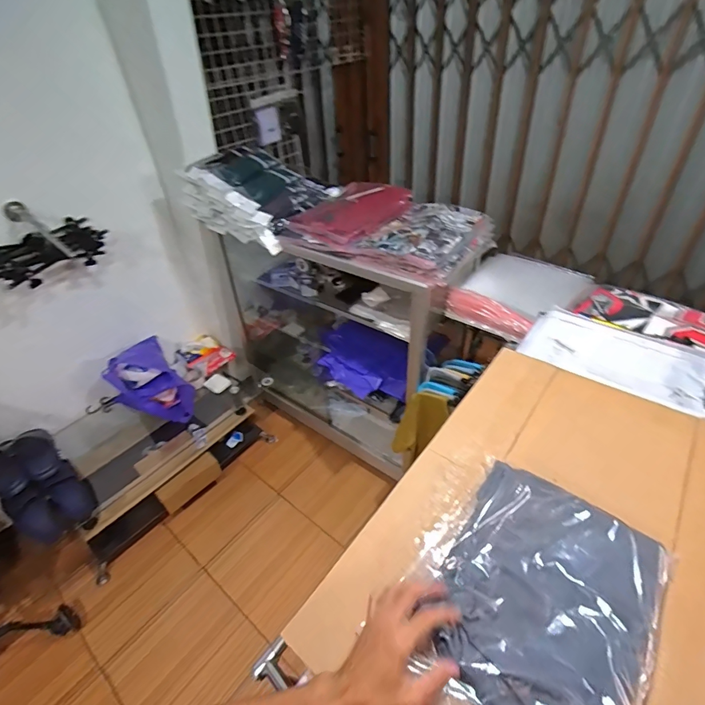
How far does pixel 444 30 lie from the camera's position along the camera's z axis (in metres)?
1.879

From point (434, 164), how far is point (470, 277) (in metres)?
1.270

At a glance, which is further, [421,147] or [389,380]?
[421,147]

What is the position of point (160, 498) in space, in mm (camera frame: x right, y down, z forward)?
(-771, 584, 1611)

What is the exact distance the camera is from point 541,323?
102.1 cm

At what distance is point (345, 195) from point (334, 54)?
41.53 inches

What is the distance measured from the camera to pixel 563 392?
831mm

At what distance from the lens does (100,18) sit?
48.91 inches

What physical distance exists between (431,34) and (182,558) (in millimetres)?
2614

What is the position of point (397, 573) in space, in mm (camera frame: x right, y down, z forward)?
(67, 326, 597)

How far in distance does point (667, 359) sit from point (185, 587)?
1.692m

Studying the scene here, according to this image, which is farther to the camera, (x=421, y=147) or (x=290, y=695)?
(x=421, y=147)

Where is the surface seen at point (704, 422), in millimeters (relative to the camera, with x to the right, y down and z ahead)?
(650, 129, 744)

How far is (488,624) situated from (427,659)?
88mm

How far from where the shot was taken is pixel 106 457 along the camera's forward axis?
1.599m

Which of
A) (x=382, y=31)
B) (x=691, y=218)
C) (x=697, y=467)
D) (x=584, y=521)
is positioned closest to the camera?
(x=584, y=521)

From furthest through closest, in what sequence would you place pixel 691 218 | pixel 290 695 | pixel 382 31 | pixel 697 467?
pixel 382 31 > pixel 691 218 > pixel 697 467 > pixel 290 695

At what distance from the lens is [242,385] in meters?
2.288

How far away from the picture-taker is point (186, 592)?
1489mm

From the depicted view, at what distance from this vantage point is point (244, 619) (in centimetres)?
142.9

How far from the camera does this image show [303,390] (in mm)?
2090

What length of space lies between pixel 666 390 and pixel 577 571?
0.490 m
